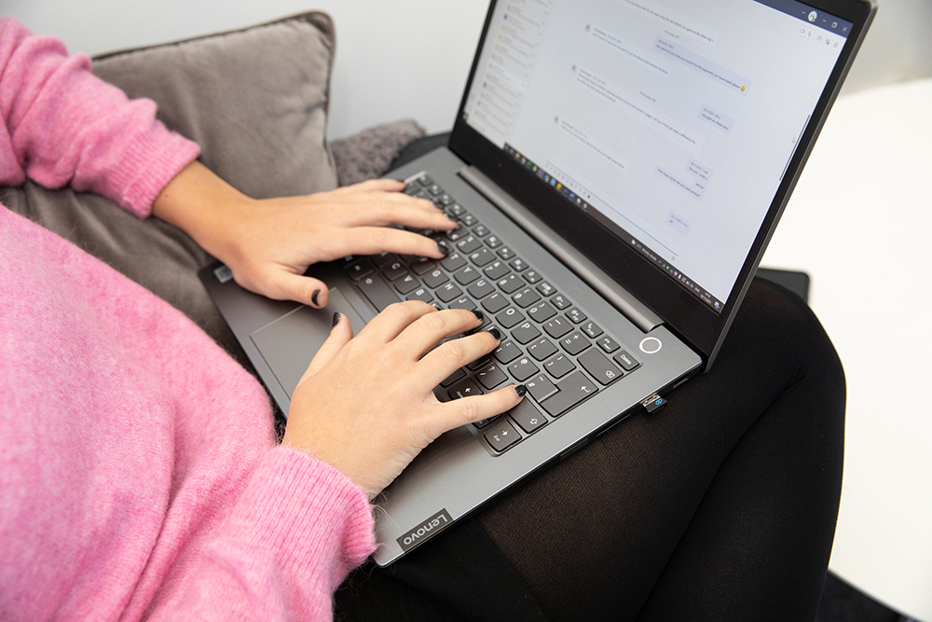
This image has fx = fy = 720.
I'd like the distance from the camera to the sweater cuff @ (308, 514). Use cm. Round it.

The camera is 46cm from the sweater cuff @ (308, 514).

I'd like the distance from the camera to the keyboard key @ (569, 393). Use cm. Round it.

The camera is 53cm from the keyboard key @ (569, 393).

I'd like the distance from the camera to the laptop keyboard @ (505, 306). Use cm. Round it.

The camera is 59cm from the laptop keyboard @ (505, 306).

